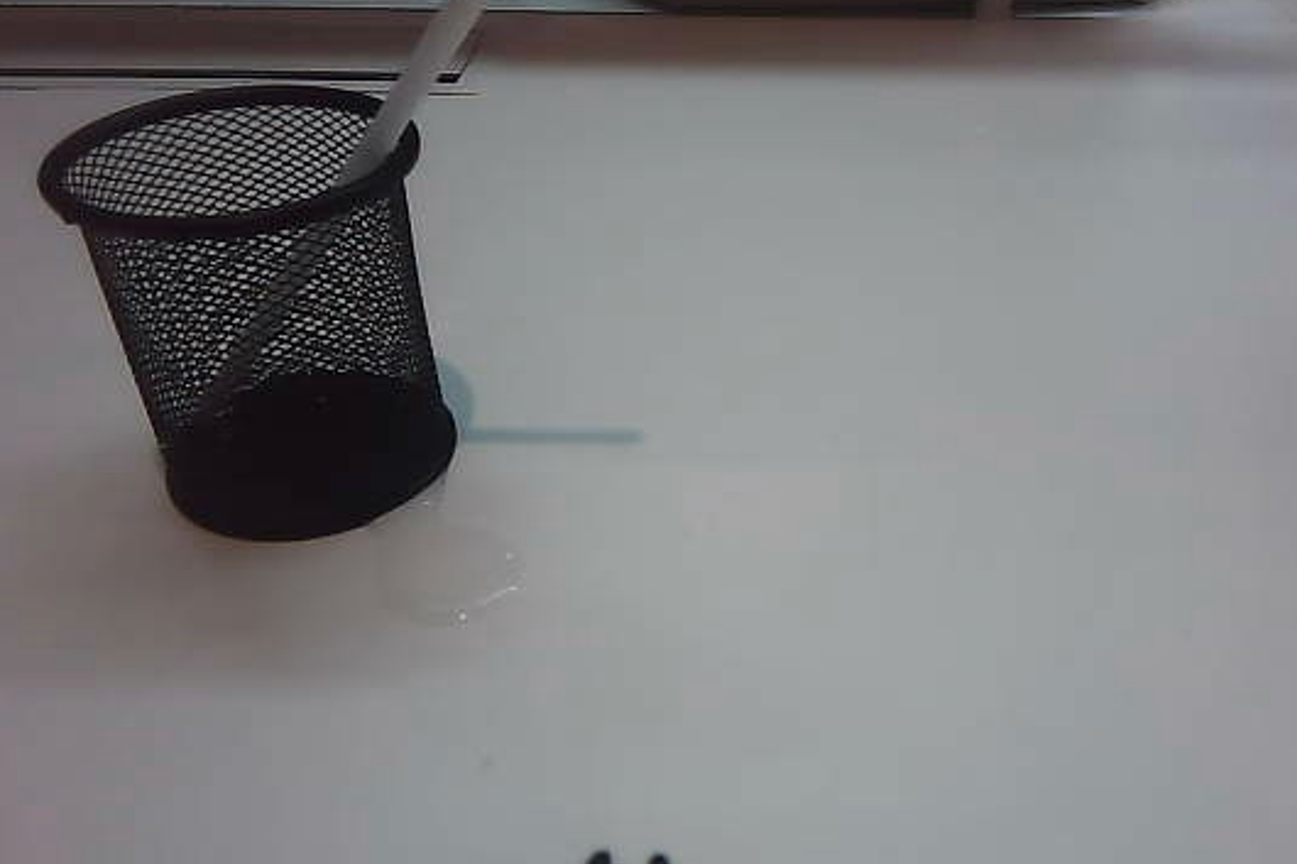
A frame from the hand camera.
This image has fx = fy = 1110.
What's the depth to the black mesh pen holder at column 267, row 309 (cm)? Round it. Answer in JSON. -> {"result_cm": 28}
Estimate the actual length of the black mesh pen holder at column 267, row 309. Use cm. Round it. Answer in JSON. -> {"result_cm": 13}
